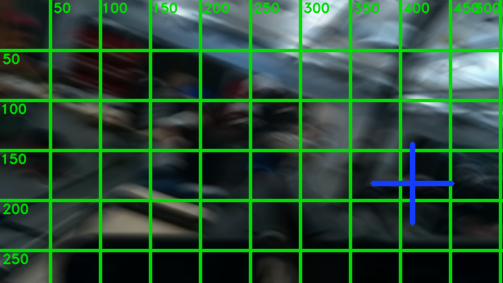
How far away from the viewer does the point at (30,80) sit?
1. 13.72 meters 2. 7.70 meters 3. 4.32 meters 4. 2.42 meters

4.

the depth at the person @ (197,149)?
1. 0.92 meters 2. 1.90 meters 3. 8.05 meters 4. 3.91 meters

2.

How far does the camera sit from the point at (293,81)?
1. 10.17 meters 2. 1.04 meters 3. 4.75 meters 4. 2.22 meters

3.

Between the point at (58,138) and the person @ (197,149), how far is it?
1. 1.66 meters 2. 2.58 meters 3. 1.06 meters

1.

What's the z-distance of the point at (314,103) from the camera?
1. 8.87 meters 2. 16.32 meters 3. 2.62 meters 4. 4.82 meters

4.

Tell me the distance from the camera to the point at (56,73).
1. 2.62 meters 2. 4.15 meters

2.

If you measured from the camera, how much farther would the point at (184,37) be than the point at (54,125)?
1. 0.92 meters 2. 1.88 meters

1.

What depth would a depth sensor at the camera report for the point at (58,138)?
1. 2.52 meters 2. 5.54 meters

1.

